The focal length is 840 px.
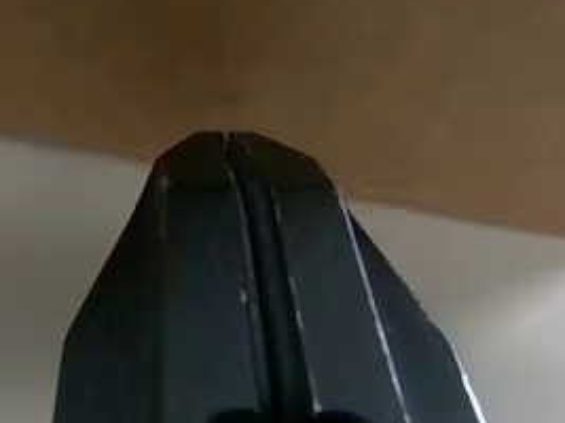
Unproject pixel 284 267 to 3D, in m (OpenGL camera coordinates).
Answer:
(0.000, -0.004, -0.068)

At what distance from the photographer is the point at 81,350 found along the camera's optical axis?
6.7 cm

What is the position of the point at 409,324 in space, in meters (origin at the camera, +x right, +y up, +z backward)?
(0.010, -0.009, -0.068)

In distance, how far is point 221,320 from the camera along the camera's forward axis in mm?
64

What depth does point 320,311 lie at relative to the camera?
0.07 meters

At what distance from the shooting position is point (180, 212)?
72 mm

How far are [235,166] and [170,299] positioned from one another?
0.79 inches

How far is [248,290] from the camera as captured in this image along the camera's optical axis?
0.218 feet

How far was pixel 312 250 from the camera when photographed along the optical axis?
70 mm

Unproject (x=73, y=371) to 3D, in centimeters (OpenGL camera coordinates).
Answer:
(-1.6, -1.3, -6.5)

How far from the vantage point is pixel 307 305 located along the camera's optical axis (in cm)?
6.5

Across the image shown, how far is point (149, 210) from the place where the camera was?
0.07 metres

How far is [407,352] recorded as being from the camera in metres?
0.07
